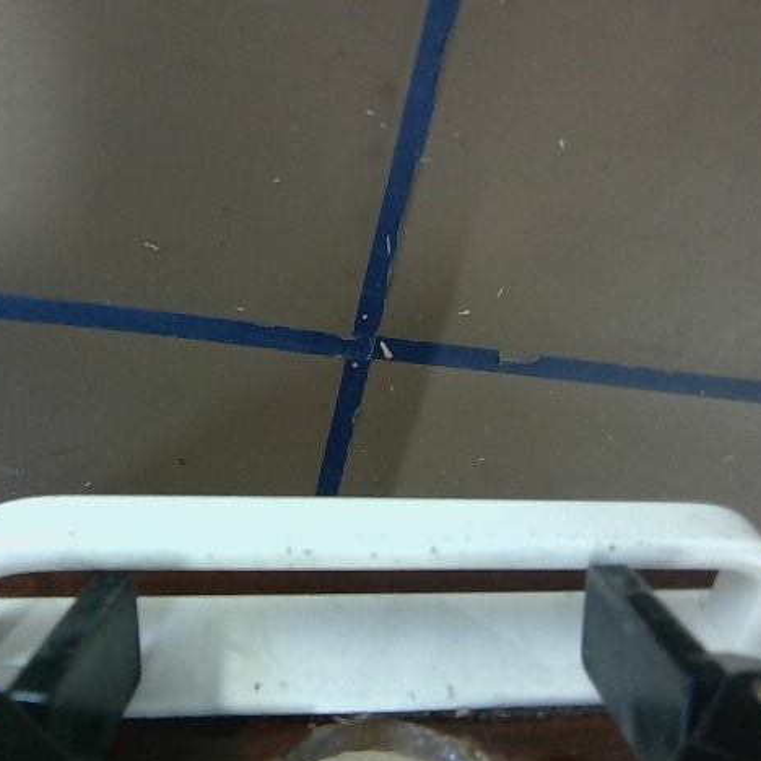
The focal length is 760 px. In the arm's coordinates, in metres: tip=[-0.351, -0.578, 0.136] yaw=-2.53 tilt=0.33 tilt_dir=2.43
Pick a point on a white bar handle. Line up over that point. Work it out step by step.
White bar handle: pixel (356, 535)
Going straight down, the gripper lands at: (308, 310)
Error right in the picture ≈ -0.001 m
Error up in the picture ≈ 0.018 m, after correcting for the viewing angle (in raw pixels, the point is below the landing spot)
Picture right, in the arm's axes = (cos(yaw), sin(yaw)) = (cos(-2.53), sin(-2.53)) = (-0.819, -0.574)
Picture up, in the arm's axes = (-sin(yaw), cos(yaw)) = (0.574, -0.819)
Move = error right × picture right + error up × picture up = -0.001 × (-0.819, -0.574) + 0.018 × (0.574, -0.819) = (0.011, -0.014) m
Target = tip + move = (-0.351, -0.578) + (0.011, -0.014) = (-0.340, -0.592) m
Length of the move = √(0.011² + (-0.014)²) = 0.018 m
Lined up to begin with (within 0.02 m)? 0.018 < 0.02, so yes
